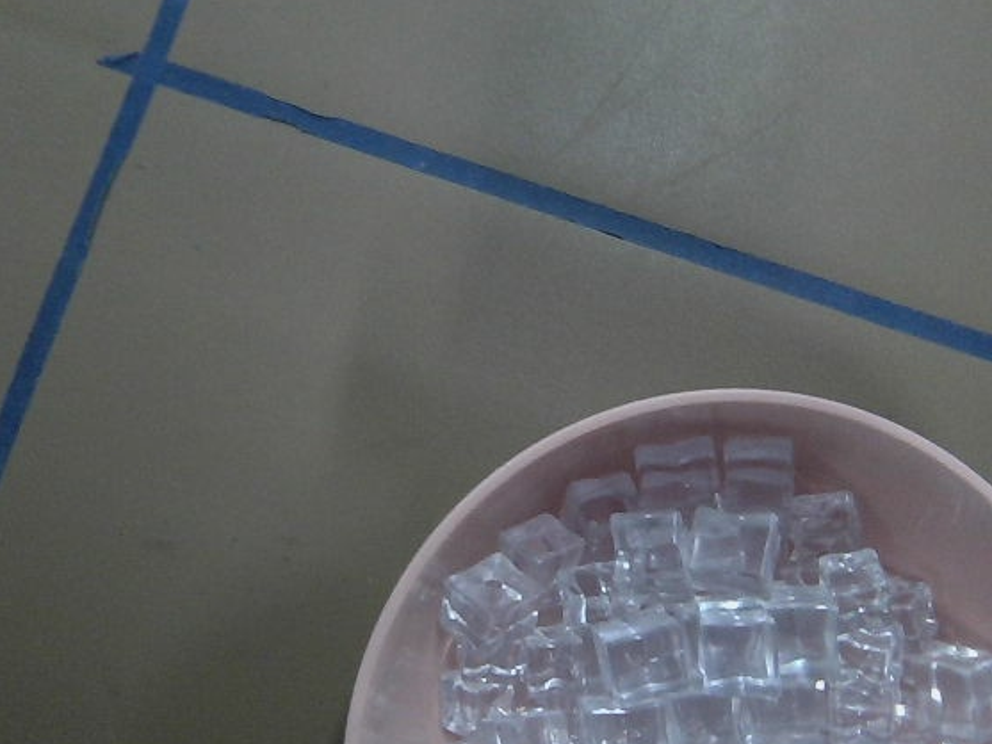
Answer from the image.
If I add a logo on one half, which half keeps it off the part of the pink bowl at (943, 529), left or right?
left
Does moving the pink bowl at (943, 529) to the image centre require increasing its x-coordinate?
no
